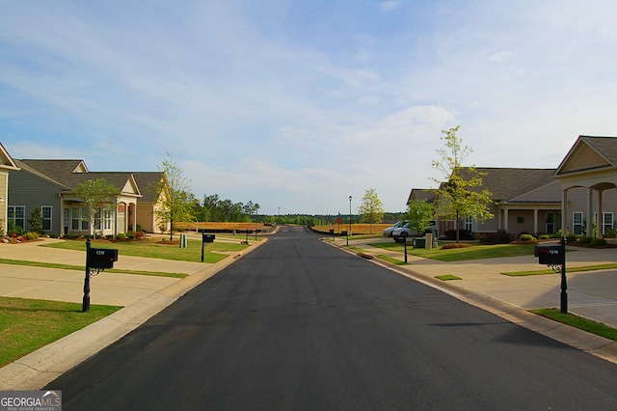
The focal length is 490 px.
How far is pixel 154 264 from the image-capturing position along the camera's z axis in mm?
20156

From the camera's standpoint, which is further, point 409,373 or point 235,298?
point 235,298

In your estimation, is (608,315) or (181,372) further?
(608,315)

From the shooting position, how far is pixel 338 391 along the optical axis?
5562 millimetres

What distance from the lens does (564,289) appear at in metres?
9.98

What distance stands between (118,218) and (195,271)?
25.6 metres

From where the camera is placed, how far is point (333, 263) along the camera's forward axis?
23.9m

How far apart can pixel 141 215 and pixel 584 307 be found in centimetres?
4648

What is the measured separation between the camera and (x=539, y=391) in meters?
5.62

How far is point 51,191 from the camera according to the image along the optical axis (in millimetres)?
35812

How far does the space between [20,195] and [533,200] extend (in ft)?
128

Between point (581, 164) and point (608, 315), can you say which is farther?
point (581, 164)

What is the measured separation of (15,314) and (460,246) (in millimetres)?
26605

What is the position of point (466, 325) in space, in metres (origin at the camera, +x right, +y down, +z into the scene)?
(2.97, 2.26, 9.30)

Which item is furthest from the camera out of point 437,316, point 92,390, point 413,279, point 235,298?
point 413,279

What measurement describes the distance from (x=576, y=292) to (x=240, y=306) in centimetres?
852

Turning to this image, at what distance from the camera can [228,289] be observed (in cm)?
1420

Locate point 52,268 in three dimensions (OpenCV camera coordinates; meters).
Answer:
(-8.43, 2.08, 16.25)

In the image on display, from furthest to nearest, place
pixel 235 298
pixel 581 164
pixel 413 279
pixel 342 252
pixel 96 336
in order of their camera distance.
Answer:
1. pixel 342 252
2. pixel 581 164
3. pixel 413 279
4. pixel 235 298
5. pixel 96 336

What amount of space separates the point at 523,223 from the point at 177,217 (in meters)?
27.7

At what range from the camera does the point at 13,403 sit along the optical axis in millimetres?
5328

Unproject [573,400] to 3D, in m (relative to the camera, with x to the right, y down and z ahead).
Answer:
(2.86, 2.11, 5.32)

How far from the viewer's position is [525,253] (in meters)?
25.0
